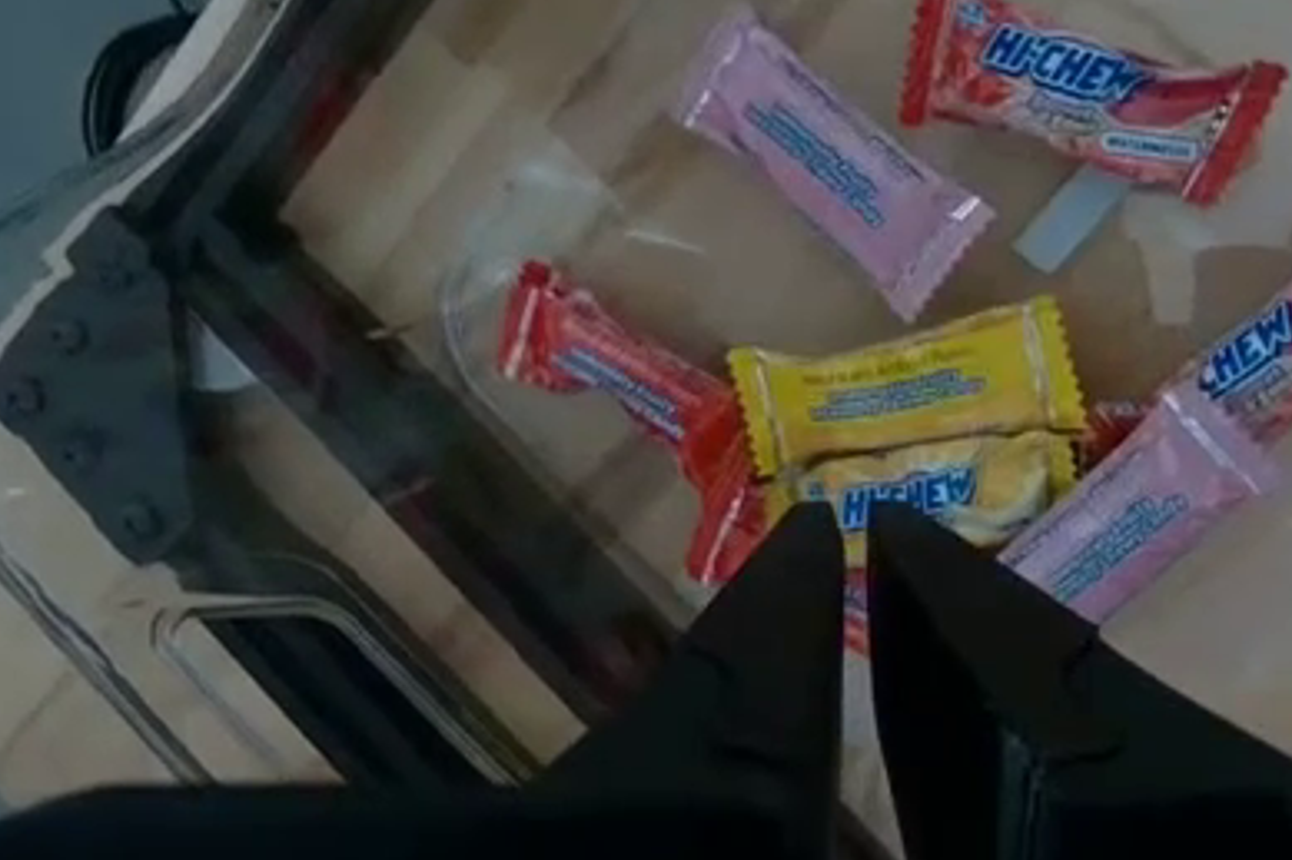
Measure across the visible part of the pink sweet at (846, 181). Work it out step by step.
True size ≈ 6.4 cm
Edge pixels: (697, 60), (952, 267)
Apparent size = √((952 − 697)² + (267 − 60)²) = 328 px
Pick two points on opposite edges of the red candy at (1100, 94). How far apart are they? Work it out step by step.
True size ≈ 6.0 cm
Edge pixels: (910, 43), (1253, 136)
Apparent size = √((1253 − 910)² + (136 − 43)²) = 355 px
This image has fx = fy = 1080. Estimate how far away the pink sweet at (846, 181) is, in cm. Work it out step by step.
Depth = focal length × true size / apparent size = 1080 × 6.4 / 328 = 21.1 cm
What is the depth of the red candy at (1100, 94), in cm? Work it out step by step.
Depth = focal length × true size / apparent size = 1080 × 6.0 / 355 = 18.3 cm
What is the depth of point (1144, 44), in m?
0.192
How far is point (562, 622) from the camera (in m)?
0.221
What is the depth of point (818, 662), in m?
0.071
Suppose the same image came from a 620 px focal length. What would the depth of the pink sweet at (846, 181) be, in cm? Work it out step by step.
Depth = focal length × true size / apparent size = 620 × 6.4 / 328 = 12.1 cm
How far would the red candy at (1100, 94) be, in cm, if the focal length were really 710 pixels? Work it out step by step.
Depth = focal length × true size / apparent size = 710 × 6.0 / 355 = 12.0 cm
